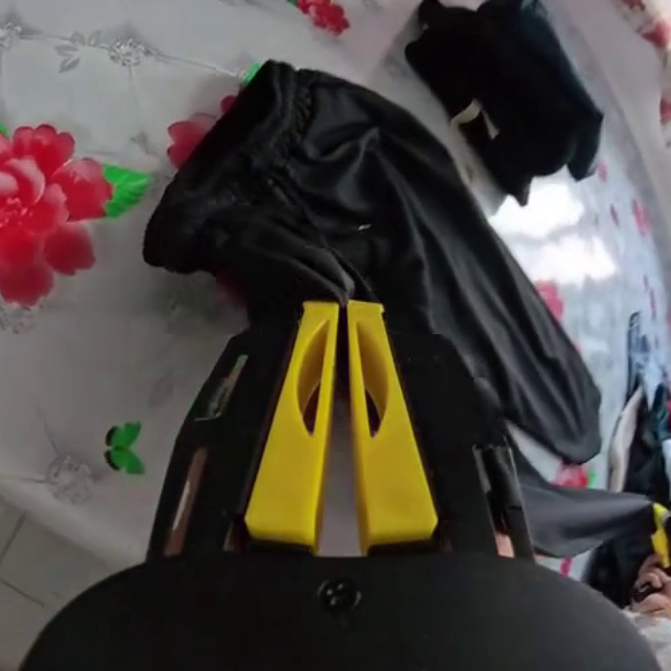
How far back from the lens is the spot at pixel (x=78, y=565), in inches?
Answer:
7.8 inches from the camera.
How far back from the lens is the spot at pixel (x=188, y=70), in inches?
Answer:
10.3 inches from the camera.
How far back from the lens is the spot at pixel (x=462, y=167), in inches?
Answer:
18.6 inches from the camera.
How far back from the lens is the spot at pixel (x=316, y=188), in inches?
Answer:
11.9 inches from the camera.
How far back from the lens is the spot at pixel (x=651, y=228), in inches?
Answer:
55.5 inches from the camera.
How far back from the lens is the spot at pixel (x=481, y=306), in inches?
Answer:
17.0 inches from the camera.
